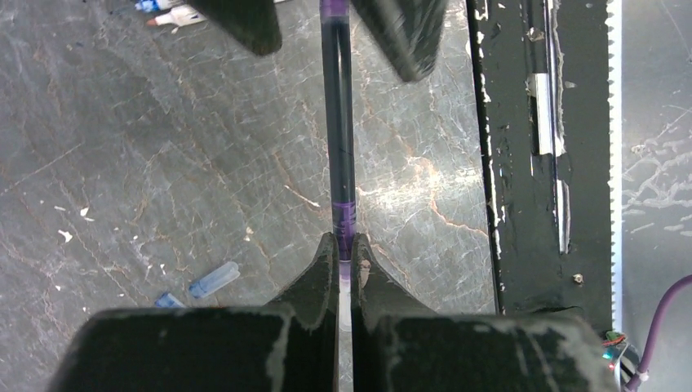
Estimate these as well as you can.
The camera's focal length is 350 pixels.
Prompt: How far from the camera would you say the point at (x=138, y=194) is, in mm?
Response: 279 millimeters

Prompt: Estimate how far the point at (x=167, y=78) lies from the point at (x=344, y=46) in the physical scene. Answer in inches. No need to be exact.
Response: 8 inches

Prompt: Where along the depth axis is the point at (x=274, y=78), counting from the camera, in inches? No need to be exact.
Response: 11 inches

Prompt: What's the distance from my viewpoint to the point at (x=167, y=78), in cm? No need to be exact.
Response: 26 centimeters

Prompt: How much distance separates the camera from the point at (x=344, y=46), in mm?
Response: 115 millimeters

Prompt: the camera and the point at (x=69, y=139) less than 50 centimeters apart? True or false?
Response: true

